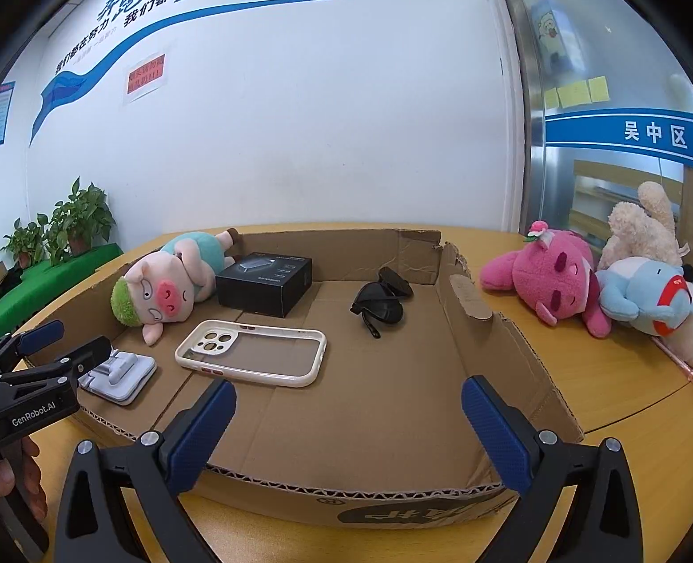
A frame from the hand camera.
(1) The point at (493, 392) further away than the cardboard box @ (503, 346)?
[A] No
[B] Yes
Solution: A
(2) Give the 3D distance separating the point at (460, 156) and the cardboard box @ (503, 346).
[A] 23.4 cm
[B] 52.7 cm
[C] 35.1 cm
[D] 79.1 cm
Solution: D
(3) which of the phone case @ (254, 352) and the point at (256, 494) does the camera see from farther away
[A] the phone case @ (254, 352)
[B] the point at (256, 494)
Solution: A
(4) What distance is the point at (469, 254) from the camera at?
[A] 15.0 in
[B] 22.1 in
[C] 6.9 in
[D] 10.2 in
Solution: B
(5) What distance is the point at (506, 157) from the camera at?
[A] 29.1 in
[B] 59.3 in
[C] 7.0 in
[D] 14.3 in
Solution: A
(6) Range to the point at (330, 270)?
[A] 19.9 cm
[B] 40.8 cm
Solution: B
